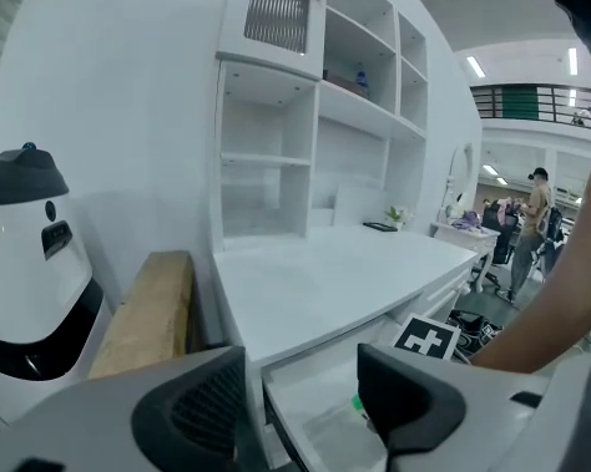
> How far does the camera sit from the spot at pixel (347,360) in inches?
around 14.4 inches
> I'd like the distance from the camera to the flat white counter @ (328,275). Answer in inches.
around 15.7 inches
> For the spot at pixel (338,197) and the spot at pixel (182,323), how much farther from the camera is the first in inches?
around 21.7 inches
